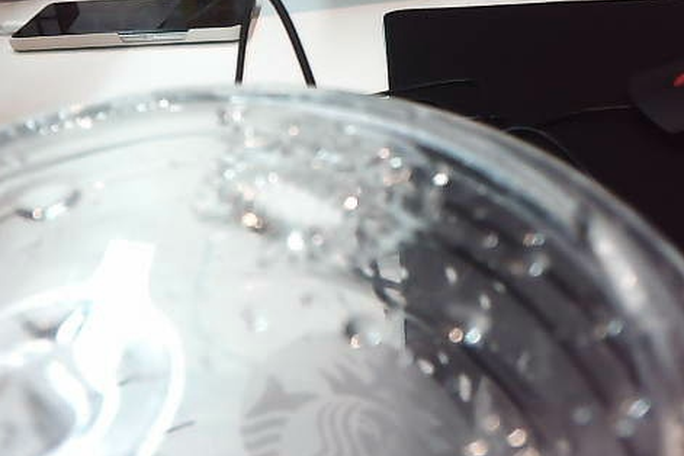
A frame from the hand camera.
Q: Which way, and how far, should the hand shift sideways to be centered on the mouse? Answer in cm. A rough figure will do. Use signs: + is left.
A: -18
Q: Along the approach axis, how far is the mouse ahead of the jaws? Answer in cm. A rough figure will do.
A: 20
